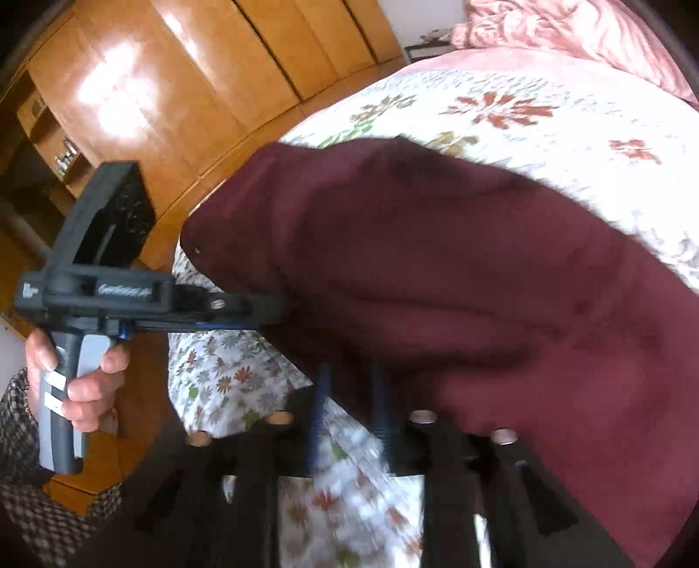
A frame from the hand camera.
As far as I can tell, the spot at 335,229 is 0.188 m from the camera.
From the spot at 335,229 to the spot at 306,524 it is 0.186 m.
Seen from the camera, the spot at 422,247 lies at a depth of 0.147 m.
The depth of the spot at 554,406 is 0.085 m.
